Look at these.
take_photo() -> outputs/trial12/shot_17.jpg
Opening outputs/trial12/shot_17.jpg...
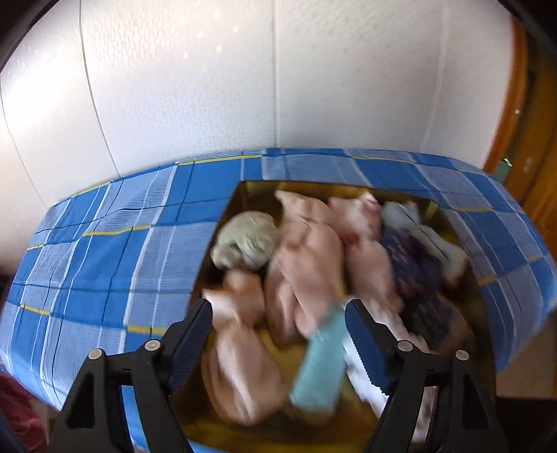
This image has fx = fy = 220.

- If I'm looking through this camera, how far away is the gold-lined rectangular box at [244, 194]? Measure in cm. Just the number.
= 27.7
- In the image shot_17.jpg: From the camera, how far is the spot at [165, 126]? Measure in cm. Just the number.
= 36.6
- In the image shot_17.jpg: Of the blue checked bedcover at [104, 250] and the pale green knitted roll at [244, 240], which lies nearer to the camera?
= pale green knitted roll
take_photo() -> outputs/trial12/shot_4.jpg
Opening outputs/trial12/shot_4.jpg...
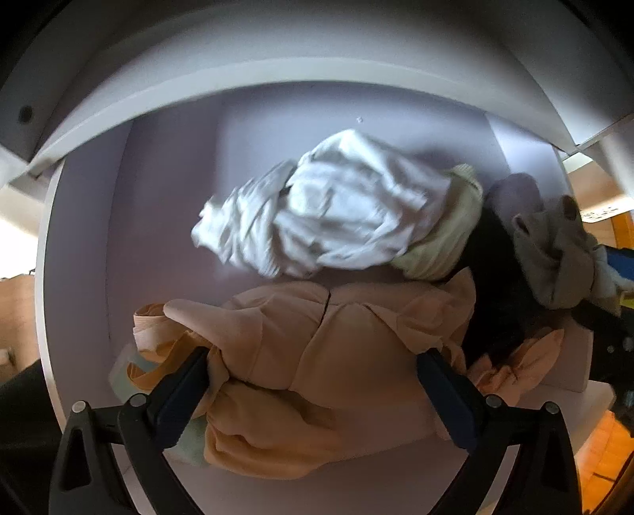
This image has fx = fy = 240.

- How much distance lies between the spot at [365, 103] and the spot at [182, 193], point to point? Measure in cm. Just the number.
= 15.9
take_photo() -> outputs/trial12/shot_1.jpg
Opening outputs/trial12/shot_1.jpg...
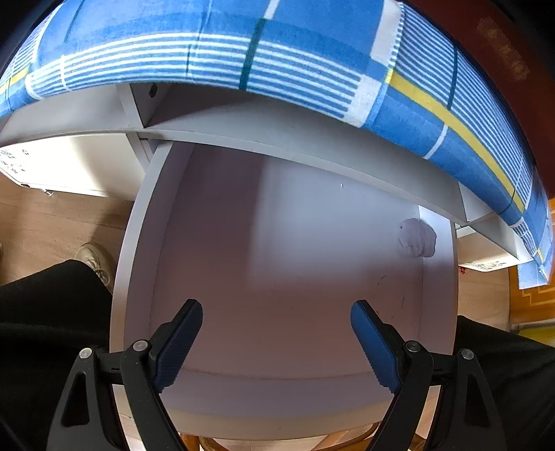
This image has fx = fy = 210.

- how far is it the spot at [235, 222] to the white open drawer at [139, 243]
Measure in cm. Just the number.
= 12.5
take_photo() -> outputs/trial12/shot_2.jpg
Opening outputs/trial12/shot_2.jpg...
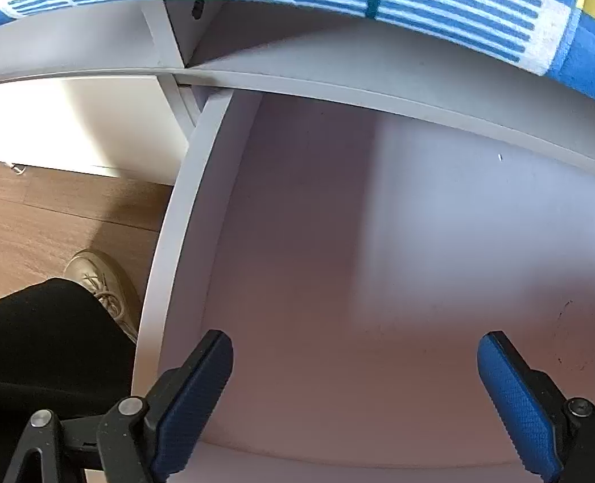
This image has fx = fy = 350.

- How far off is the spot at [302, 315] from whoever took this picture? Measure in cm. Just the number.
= 25.6
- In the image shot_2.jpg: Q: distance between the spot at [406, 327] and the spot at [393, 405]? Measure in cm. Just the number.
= 6.2
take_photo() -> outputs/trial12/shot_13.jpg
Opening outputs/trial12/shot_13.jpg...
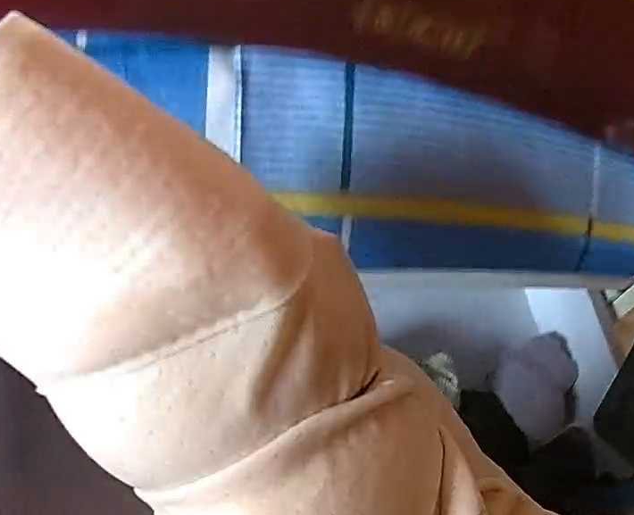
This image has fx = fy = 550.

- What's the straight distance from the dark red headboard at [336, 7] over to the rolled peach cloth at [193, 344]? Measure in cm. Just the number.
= 10.0
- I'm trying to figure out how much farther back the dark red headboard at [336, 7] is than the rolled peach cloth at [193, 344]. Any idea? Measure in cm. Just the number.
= 6.3
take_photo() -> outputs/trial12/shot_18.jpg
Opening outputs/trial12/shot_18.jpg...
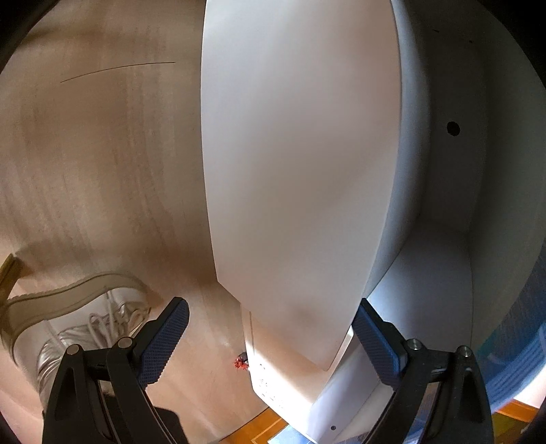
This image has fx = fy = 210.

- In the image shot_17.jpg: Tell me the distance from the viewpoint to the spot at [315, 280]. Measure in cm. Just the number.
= 16.4
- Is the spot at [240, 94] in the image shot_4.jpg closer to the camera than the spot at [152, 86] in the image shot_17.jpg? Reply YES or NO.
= YES
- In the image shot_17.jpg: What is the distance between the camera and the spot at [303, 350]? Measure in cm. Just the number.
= 15.9
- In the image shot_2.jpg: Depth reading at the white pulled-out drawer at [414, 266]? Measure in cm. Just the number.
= 26.1
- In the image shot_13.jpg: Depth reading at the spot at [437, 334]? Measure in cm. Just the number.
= 40.3
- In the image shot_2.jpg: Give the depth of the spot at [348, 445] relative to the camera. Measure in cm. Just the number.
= 23.0
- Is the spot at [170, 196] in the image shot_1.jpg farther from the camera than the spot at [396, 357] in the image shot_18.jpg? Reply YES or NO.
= YES
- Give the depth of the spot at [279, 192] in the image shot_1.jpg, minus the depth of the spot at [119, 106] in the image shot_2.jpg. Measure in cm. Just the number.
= 6.3
